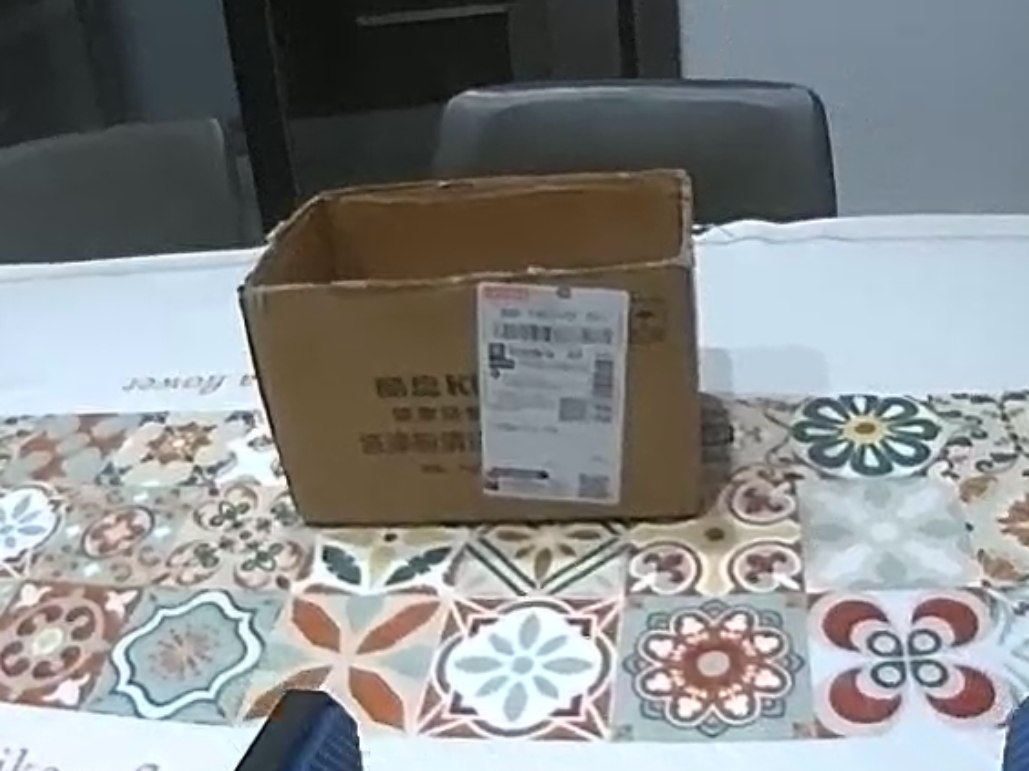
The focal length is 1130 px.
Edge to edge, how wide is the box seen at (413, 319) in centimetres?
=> Best guess: 22.9 centimetres.
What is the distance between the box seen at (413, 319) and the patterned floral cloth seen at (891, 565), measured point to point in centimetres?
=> About 27.1 centimetres apart.
